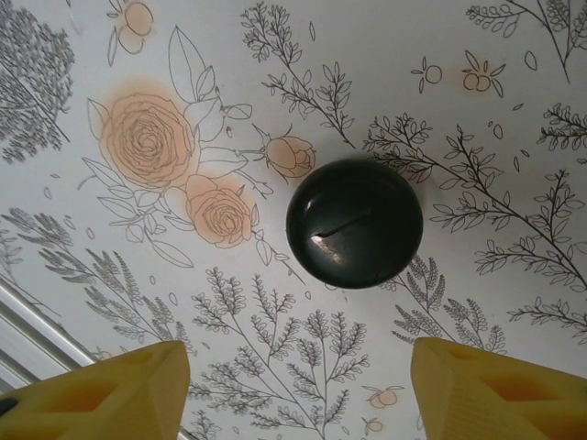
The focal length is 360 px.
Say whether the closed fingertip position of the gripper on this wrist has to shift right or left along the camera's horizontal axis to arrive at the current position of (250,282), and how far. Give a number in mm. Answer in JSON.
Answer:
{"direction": "left", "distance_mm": 21}

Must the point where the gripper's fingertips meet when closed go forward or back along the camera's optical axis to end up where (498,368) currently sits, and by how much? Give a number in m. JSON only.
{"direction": "back", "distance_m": 0.022}

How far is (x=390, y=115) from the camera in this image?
5.03 inches

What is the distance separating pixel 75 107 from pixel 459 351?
158 millimetres

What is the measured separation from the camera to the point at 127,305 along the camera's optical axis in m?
0.17

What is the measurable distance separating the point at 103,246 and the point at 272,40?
0.12 m

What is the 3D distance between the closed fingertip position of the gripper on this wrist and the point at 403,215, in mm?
58

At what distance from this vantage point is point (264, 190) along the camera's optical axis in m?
0.14

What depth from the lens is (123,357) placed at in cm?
8.0

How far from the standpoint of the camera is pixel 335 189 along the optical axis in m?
0.12

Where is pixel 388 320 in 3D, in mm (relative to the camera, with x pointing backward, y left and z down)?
(-159, -41, 45)

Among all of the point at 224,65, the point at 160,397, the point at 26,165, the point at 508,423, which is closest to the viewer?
the point at 508,423

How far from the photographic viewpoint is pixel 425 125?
0.419ft

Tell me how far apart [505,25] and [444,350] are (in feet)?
0.34

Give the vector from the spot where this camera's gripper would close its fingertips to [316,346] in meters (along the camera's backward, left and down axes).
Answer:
(-0.075, -0.009, 0.024)

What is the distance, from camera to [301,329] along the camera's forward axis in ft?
0.55

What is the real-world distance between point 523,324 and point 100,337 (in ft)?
0.66

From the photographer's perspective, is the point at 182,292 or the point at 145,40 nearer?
the point at 145,40

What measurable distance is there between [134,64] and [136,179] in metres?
0.04

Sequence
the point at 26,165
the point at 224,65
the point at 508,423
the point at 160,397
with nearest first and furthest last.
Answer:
1. the point at 508,423
2. the point at 160,397
3. the point at 224,65
4. the point at 26,165

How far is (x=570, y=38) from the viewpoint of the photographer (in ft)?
0.37

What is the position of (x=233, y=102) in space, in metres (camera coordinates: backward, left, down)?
(-0.133, 0.023, -0.044)

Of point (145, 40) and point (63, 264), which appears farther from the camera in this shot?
point (63, 264)

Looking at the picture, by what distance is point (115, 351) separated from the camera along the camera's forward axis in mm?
186

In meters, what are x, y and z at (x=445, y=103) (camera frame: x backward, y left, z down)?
(-0.124, -0.052, -0.041)

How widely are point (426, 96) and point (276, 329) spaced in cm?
11.8

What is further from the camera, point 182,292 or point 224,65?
point 182,292
